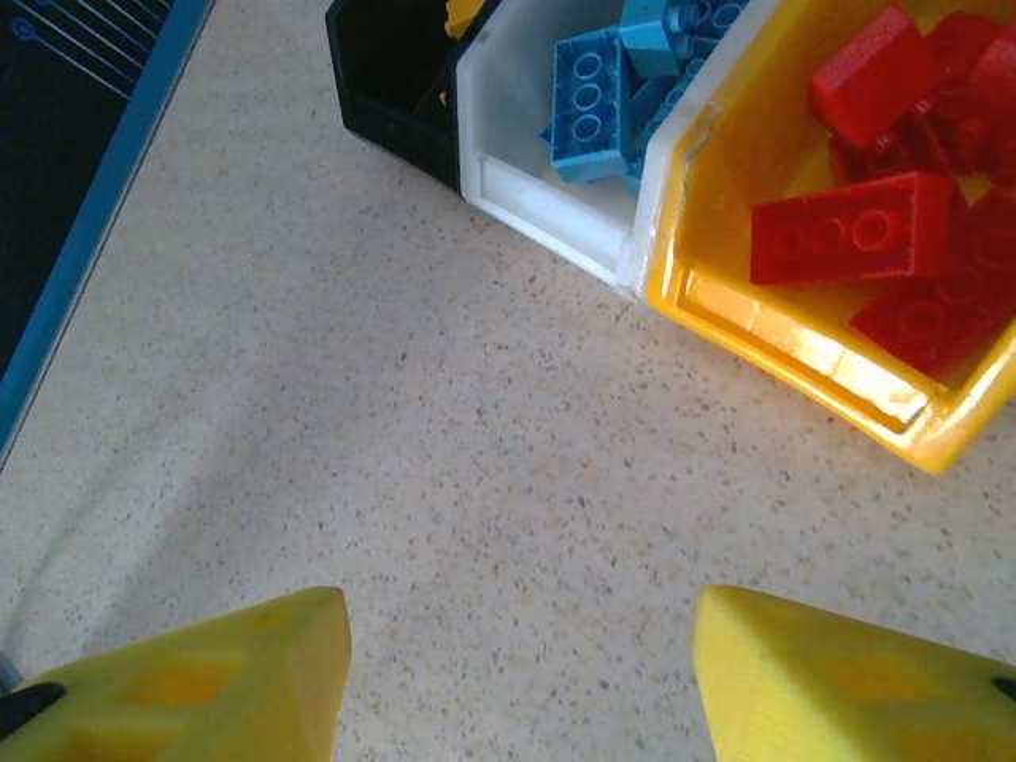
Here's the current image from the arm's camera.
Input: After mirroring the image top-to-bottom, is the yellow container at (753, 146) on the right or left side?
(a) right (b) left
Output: a
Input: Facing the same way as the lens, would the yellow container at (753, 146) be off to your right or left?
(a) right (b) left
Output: a
